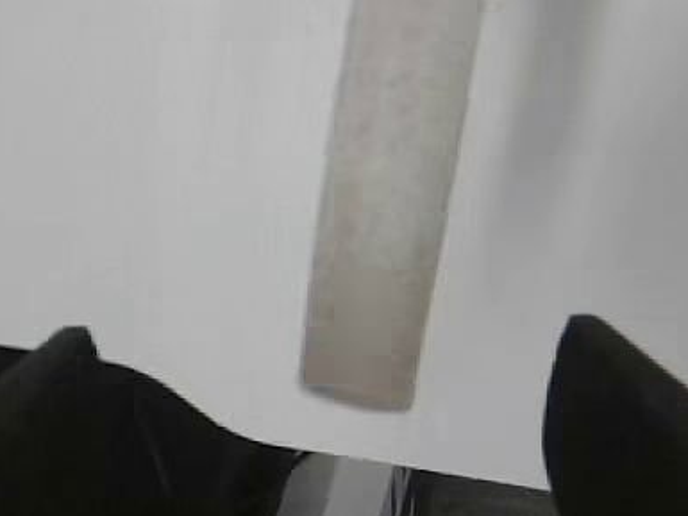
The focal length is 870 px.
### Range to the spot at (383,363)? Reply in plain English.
That's 13.0 cm.

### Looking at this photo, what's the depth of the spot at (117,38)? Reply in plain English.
That's 26.7 cm.

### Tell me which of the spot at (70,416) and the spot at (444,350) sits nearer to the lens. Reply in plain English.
That would be the spot at (70,416).

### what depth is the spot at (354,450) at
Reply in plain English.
32.5 cm, roughly.

